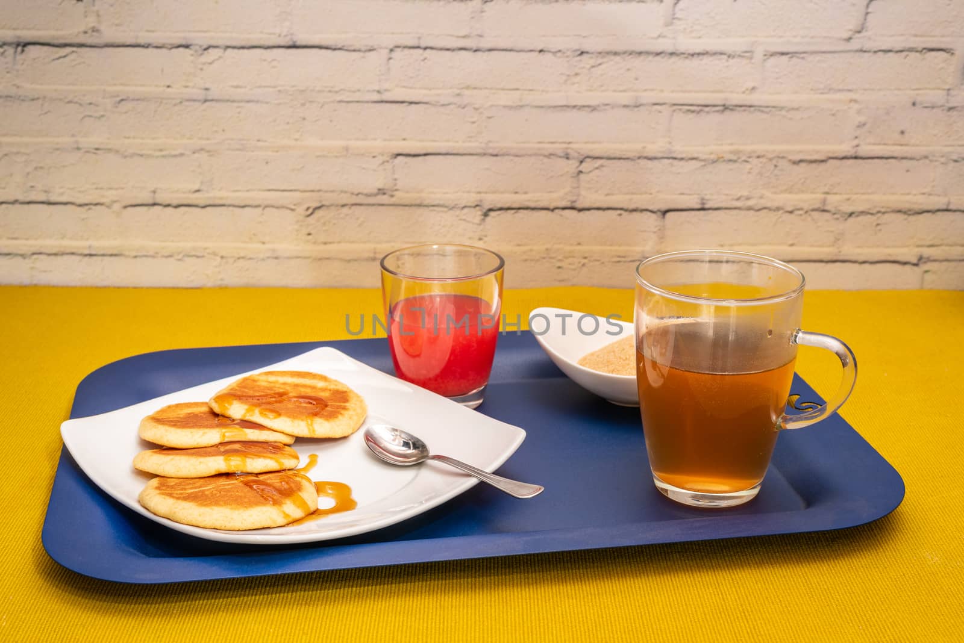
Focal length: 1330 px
Tell me if the glass mug of tea at (x=720, y=369) would slide into a 6.4 cm opening without touching the sides.
(a) No
(b) Yes
(a)
Length of the blue tray at (x=476, y=518)?
(a) 42 cm
(b) 78 cm
(a)
What length does the pancake at (x=232, y=500) have?
(a) 27 cm
(b) 8 cm
(c) 50 cm
(d) 15 cm
(b)
